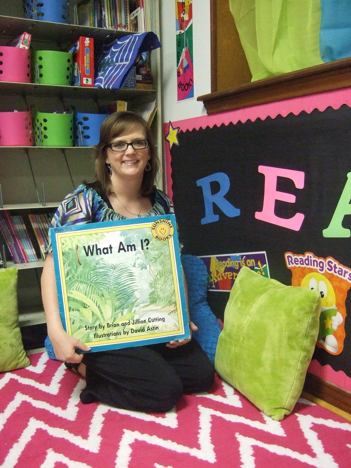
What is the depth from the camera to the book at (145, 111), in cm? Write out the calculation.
Edges: (150, 102), (150, 126)
Actual size across the line of sight ≈ 12.8 cm
Size in the image = 126 − 102 = 24 px
Focal length ≈ 410 px
Distance = focal length × actual size / size in the image = 410 × 12.8 / 24 = 218.7 cm
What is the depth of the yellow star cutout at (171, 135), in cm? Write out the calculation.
Edges: (170, 122), (170, 149)
Actual size across the line of sight ≈ 14.2 cm
Size in the image = 149 − 122 = 27 px
Distance = focal length × actual size / size in the image = 410 × 14.2 / 27 = 215.6 cm
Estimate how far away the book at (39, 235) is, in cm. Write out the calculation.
Edges: (29, 213), (44, 258)
Actual size across the line of sight ≈ 24.4 cm
Size in the image = √((44 − 29)² + (258 − 213)²) = 47 px
Distance = focal length × actual size / size in the image = 410 × 24.4 / 47 = 212.9 cm
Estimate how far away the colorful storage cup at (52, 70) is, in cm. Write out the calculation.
Edges: (32, 66), (72, 66)
Actual size across the line of sight ≈ 19.0 cm
Size in the image = 72 − 32 = 40 px
Distance = focal length × actual size / size in the image = 410 × 19.0 / 40 = 194.8 cm
